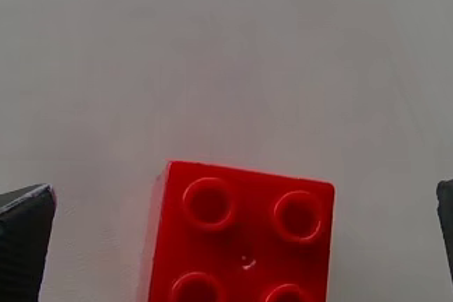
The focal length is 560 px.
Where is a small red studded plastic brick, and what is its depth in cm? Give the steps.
Pixel: (243, 260)
Edges: (150, 249), (328, 269)
Apparent size = sqrt((328 - 150)^2 + (269 - 249)^2) = 179 px
Actual size: about 3.4 cm
Distance = focal length * actual size / apparent size = 560 * 3.4 / 179 = 10.6 cm
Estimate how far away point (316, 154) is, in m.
0.136
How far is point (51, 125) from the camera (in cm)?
12.5
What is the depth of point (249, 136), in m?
0.134
